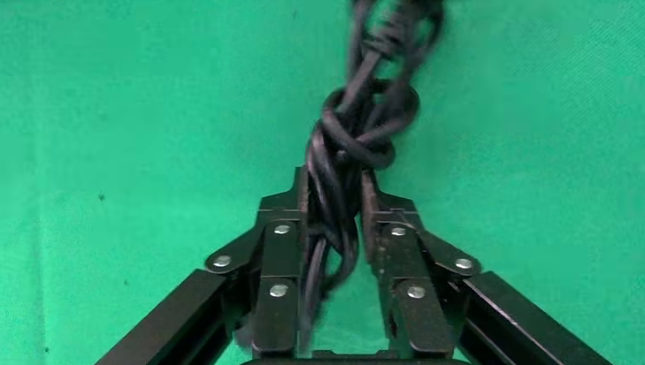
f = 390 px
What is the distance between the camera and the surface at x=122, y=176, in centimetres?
21.6 centimetres
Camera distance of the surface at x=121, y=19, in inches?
8.2 inches
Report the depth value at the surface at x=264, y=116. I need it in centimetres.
20.3 centimetres
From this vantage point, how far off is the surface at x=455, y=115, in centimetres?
19.2 centimetres
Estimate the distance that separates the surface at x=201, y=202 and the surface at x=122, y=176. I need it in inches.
1.9 inches
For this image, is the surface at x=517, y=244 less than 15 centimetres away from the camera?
no
